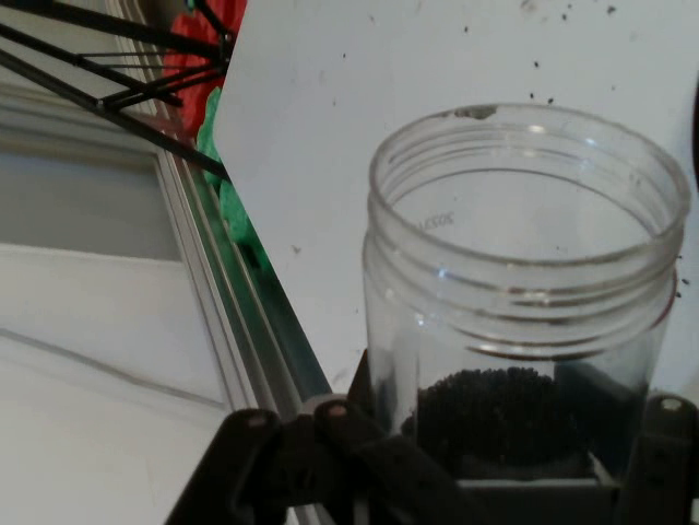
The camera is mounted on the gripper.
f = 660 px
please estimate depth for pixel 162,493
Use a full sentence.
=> In this image, the depth of pixel 162,493 is roughly 23.7 inches.
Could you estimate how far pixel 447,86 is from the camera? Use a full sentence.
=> From the lens, pixel 447,86 is about 15.6 inches away.
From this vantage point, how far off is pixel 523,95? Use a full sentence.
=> The z-distance from the camera to pixel 523,95 is 13.4 inches.
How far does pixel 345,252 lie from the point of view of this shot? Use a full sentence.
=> The distance from the camera to pixel 345,252 is 18.9 inches.
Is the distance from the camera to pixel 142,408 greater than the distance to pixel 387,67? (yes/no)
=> yes
